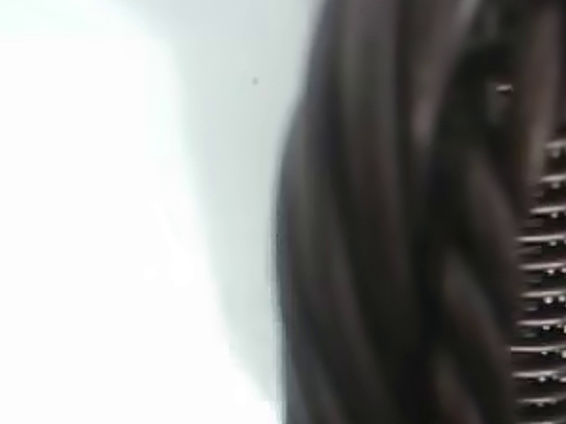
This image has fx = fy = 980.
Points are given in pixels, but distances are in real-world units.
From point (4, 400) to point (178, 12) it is 3.0 inches.
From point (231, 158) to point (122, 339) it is 1.5 inches.
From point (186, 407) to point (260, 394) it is 0.5 inches.
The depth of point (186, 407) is 7.2 inches.
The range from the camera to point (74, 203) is 6.6 inches.
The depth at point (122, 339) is 7.0 inches.
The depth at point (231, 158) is 6.6 inches.
